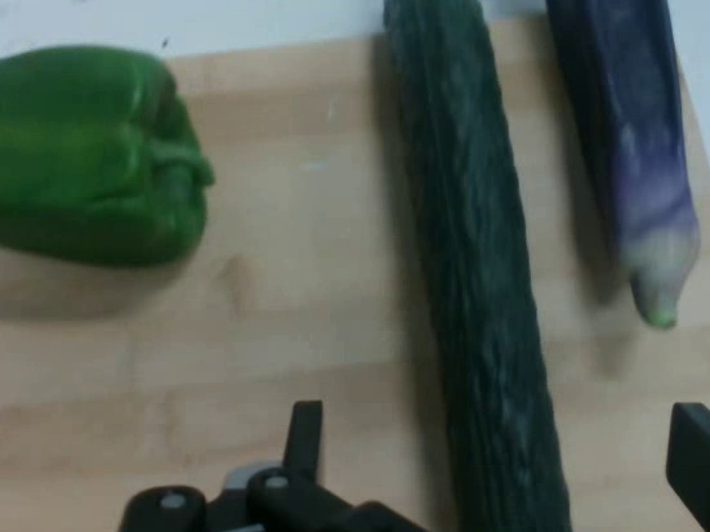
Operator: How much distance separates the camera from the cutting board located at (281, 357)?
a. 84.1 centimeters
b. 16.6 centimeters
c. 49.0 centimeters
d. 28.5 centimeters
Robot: d
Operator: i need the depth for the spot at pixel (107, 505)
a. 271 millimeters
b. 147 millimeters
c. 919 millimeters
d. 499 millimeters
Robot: a
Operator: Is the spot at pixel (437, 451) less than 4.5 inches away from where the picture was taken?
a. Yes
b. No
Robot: b
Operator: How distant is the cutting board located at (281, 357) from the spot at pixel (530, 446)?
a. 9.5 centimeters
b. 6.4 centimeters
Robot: a
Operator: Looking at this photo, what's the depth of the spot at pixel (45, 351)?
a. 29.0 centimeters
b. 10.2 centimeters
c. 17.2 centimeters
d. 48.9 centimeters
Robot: a
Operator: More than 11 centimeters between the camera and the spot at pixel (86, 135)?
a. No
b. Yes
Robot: b
